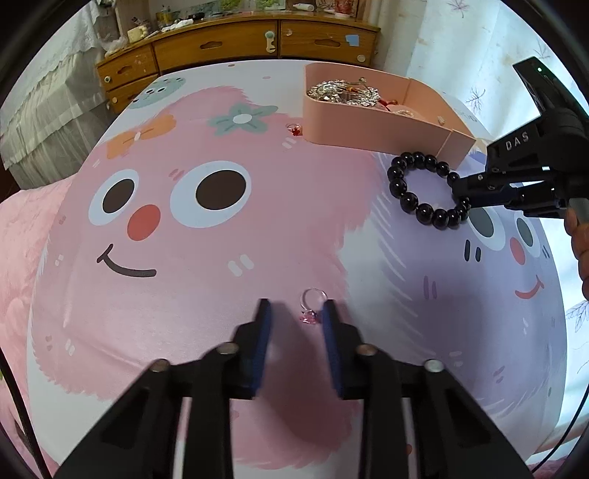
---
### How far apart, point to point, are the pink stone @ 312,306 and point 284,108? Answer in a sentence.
The Euclidean distance from the pink stone @ 312,306 to point 284,108 measures 8.5 inches.

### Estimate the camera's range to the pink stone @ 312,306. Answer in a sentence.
From the viewpoint of this photo, the pink stone @ 312,306 is 5.1 inches away.

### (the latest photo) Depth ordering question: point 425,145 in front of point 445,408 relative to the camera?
No

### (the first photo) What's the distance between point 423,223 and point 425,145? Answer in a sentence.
The direct distance between point 423,223 and point 425,145 works out to 3.3 inches.

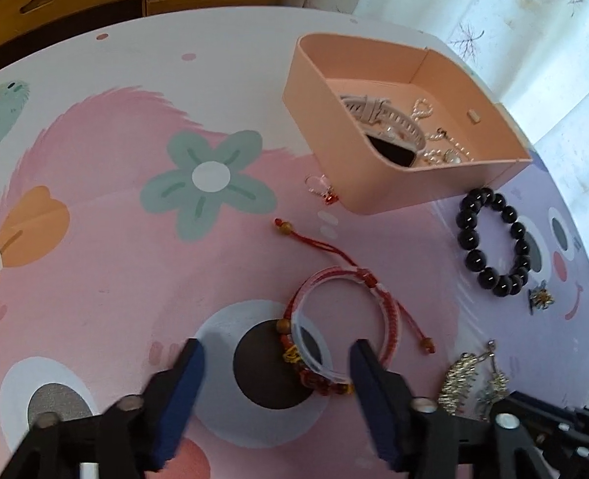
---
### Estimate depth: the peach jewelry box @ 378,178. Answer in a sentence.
Measured from the camera, the peach jewelry box @ 378,178 is 5.5 inches away.

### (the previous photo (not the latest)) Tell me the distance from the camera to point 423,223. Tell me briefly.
The z-distance from the camera to point 423,223 is 6.3 inches.

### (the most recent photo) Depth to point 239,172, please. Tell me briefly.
The range from the camera to point 239,172 is 6.5 inches.

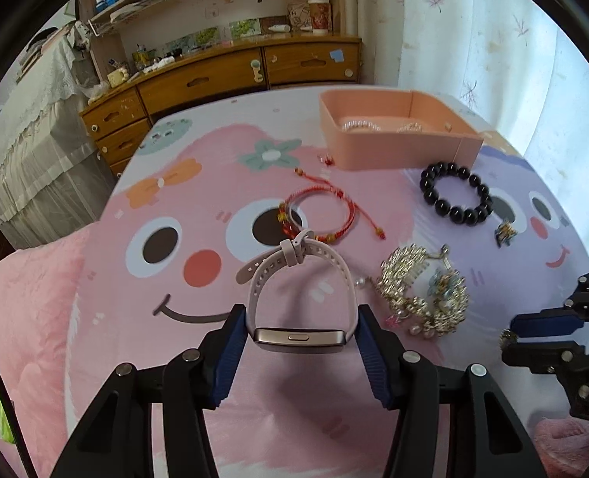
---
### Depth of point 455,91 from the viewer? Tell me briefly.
Point 455,91 sits 15.2 inches from the camera.

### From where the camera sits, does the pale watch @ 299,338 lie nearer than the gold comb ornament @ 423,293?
Yes

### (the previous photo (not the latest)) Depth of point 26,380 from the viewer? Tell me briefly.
From the lens, point 26,380 is about 3.5 inches away.

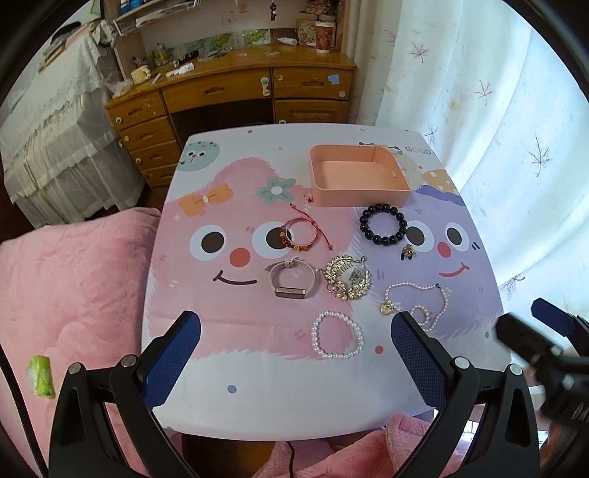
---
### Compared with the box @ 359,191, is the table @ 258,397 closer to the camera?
Yes

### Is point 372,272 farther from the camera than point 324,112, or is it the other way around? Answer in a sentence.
When point 372,272 and point 324,112 are compared by camera distance, the farther is point 324,112.

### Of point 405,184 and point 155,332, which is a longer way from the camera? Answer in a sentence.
Of point 405,184 and point 155,332, the one sitting further away is point 405,184.

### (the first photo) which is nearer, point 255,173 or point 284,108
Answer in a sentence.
Between point 255,173 and point 284,108, the one closer to the camera is point 255,173.

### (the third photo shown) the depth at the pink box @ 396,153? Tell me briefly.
The depth of the pink box @ 396,153 is 8.4 inches.

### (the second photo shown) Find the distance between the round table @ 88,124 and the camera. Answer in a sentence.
In camera coordinates, the round table @ 88,124 has a depth of 6.1 inches.

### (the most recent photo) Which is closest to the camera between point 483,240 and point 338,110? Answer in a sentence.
Of point 338,110 and point 483,240, the one nearer the lens is point 483,240.

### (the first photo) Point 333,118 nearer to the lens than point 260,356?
No

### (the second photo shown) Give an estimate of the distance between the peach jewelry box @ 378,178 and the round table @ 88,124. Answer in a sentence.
The segment joining the peach jewelry box @ 378,178 and the round table @ 88,124 has a length of 7.2 inches.

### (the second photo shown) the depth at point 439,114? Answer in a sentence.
As far as I can tell, point 439,114 is 9.6 inches from the camera.

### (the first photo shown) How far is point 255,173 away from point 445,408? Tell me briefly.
The distance from point 255,173 to point 445,408 is 7.3 inches.

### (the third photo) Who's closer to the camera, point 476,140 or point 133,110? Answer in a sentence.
Comparing point 476,140 and point 133,110, the smaller distance from the camera belongs to point 476,140.

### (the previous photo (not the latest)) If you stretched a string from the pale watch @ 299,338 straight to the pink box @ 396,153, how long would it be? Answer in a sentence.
The vector from the pale watch @ 299,338 to the pink box @ 396,153 has a length of 7.8 inches.

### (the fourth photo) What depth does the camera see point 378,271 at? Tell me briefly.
The z-distance from the camera to point 378,271 is 13.4 inches.

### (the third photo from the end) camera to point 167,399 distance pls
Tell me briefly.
Along the camera's viewing axis, point 167,399 is 2.8 inches out.

